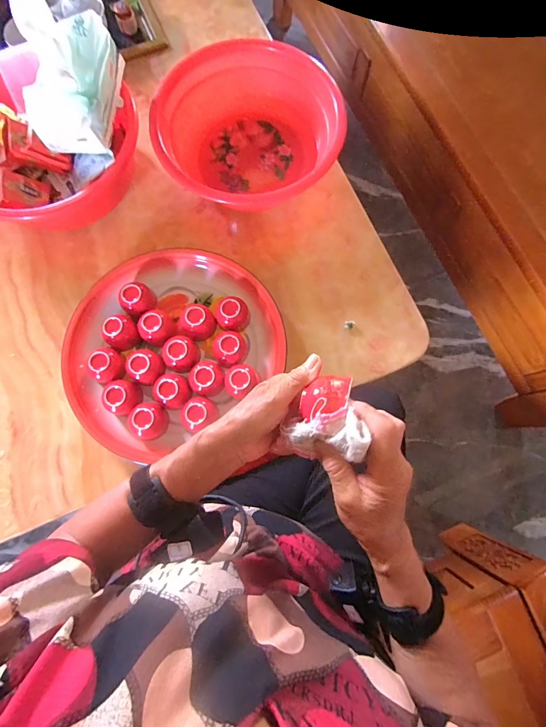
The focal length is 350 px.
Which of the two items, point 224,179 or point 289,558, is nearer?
point 289,558

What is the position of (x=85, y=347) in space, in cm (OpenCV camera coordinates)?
(-29.6, -2.5, 55.5)

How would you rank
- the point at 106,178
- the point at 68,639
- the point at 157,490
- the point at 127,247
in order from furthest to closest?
the point at 127,247 → the point at 106,178 → the point at 157,490 → the point at 68,639

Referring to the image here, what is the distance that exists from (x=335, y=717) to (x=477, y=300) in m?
1.084

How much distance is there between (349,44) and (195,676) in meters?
1.544

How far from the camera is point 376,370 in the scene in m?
0.572

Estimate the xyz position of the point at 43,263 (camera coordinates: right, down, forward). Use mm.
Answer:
(-391, -172, 602)

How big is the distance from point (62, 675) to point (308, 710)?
0.136m

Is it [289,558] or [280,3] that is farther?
[280,3]

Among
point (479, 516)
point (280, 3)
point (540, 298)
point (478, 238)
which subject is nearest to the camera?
point (540, 298)

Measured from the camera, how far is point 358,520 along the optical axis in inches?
11.40

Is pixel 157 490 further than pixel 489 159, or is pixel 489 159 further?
pixel 489 159

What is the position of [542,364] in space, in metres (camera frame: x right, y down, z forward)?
(0.694, 0.004, 0.908)

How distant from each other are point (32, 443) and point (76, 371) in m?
0.133

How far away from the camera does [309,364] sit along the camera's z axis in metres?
0.317

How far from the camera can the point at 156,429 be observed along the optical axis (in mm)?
539

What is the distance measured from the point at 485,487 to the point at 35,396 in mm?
1205

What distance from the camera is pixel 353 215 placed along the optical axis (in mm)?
633

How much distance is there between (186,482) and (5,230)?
57.8 centimetres

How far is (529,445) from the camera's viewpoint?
109.3cm

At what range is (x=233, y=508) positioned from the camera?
454 mm

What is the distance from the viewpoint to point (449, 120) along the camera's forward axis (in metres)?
0.921

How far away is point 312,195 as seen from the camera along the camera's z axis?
64.4 centimetres
